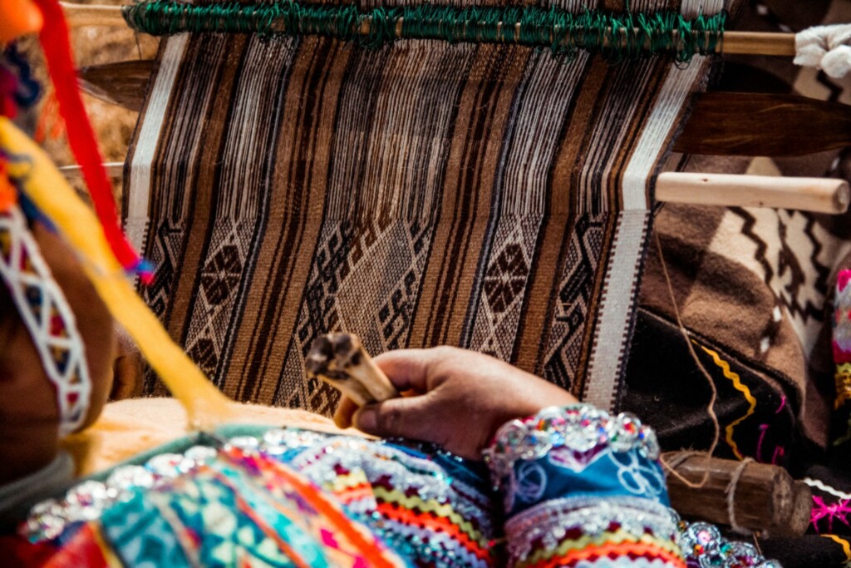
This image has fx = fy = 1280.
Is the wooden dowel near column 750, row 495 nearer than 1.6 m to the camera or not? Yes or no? yes
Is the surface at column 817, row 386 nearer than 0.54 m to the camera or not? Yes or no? no
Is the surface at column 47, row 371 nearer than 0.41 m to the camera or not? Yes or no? no
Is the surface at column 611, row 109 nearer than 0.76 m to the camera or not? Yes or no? no
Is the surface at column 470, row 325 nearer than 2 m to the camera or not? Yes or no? yes
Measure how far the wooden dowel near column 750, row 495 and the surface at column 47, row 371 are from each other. ~48.3 cm
